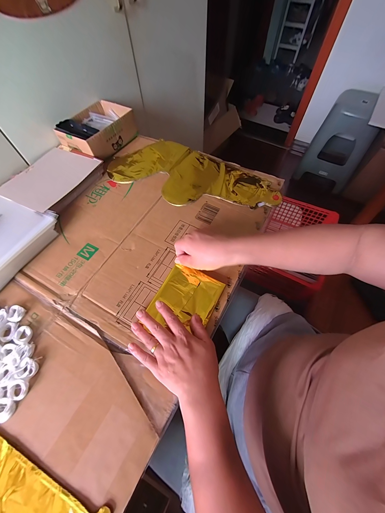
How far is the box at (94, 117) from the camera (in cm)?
56.7
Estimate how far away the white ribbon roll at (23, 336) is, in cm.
33.0
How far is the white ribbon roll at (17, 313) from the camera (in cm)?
35.0
